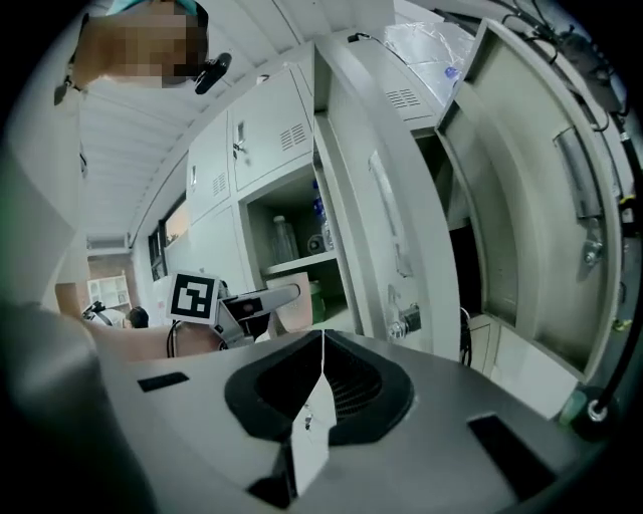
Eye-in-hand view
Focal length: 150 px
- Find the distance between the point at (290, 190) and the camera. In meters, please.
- 0.460 m
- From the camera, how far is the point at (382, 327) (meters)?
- 0.170 m
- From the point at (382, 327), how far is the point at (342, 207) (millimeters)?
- 156 mm
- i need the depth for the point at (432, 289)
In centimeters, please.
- 6.7 cm
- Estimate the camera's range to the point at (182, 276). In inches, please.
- 6.0 in
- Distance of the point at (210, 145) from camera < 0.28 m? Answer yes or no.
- no
